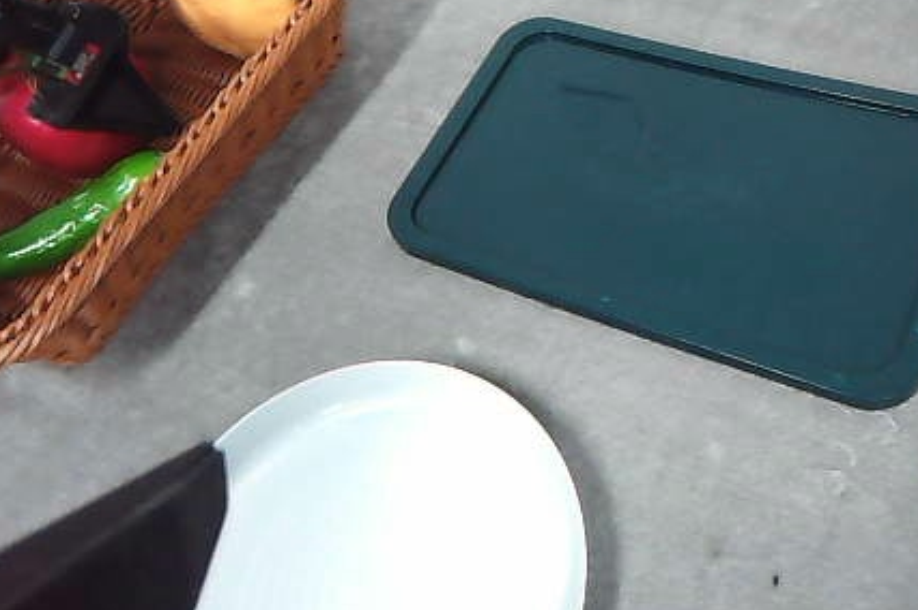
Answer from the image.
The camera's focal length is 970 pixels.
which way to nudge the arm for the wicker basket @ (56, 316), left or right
Left.
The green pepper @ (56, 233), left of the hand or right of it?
Left.
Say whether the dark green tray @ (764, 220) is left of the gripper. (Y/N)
N.
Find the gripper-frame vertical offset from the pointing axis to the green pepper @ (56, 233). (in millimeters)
97 mm down.
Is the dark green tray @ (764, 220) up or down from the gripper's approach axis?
Down.
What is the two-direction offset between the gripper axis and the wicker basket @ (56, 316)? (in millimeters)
225 mm left, 109 mm down.
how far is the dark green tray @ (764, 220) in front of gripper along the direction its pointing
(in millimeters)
Approx. 317 mm.
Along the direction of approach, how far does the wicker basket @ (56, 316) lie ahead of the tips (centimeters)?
Approx. 27.2 cm.
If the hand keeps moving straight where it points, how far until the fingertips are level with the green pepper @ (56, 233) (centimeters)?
Approx. 34.1 cm.
